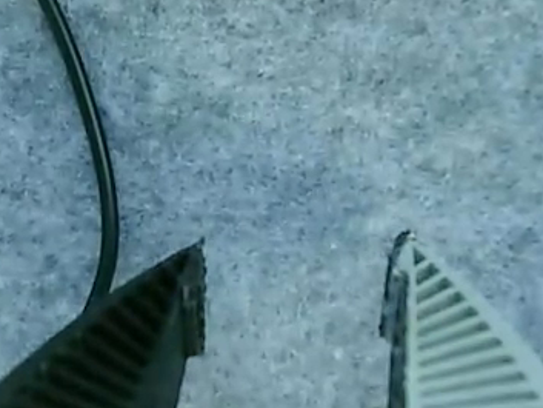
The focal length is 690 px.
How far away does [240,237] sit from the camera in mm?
140

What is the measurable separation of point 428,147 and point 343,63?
0.02 metres

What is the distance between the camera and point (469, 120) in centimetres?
13.6

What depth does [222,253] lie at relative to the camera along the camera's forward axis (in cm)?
14.0

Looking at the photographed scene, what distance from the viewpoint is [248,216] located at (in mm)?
140

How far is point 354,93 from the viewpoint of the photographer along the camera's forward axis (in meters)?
0.14

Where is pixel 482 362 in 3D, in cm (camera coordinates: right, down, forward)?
(3.3, 2.4, 11.1)

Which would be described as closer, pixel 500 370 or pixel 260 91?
pixel 500 370

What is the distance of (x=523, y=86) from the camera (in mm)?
134

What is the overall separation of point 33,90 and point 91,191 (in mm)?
24

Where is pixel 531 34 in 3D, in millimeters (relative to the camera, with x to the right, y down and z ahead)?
(49, -32, 134)

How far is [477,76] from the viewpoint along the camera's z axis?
0.442ft

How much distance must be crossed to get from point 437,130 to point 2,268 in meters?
0.09

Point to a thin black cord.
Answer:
(68, 62)

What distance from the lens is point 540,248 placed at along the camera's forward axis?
136 mm

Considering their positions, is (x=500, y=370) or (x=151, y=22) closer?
(x=500, y=370)
